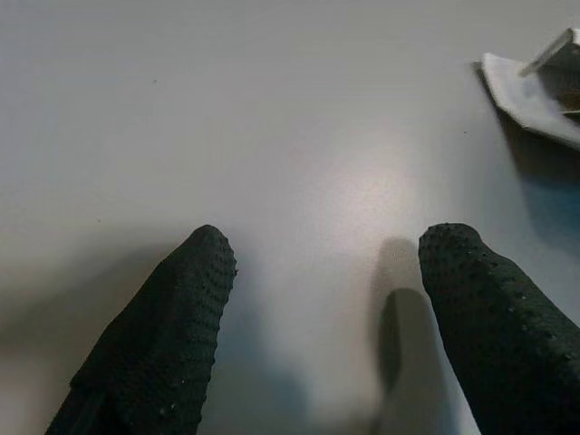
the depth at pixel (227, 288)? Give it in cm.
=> It's 9.1 cm away.
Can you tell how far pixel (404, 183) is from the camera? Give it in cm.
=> Around 13.2 cm.
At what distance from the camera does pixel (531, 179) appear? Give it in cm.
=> Approximately 14.4 cm.
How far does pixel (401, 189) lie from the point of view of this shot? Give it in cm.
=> Its depth is about 13.0 cm.
